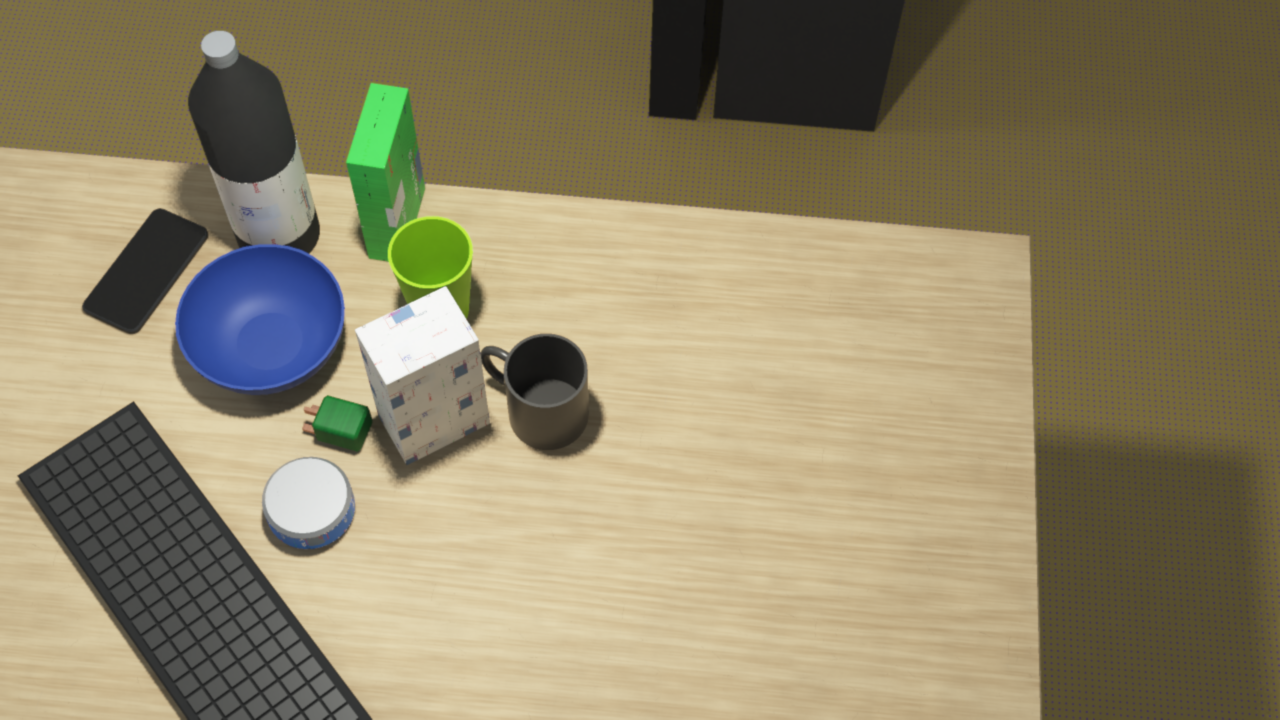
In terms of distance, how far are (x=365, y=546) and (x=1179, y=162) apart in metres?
1.846

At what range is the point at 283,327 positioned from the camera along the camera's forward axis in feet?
5.612

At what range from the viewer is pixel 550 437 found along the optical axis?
1629 mm

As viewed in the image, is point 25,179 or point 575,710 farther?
point 25,179

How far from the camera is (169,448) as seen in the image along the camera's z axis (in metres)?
1.635

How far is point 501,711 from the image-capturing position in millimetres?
1528

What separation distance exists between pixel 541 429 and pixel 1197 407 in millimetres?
1451

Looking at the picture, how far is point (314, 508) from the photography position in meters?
1.582

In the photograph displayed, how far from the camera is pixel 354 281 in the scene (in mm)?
1743

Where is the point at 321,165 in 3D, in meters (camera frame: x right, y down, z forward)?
(-0.547, -0.334, 2.871)

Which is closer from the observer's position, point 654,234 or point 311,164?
point 654,234

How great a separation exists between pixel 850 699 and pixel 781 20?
1431mm

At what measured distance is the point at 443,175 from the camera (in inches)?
112.81

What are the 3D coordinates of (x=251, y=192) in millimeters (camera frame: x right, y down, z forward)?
(-378, -163, 1626)

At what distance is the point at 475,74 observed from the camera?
296.9cm

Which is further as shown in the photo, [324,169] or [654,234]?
[324,169]

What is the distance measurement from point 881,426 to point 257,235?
0.659 metres

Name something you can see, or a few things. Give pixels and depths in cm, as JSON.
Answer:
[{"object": "can", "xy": [308, 502], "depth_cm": 158.5}, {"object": "cup", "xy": [432, 259], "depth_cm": 169.7}]
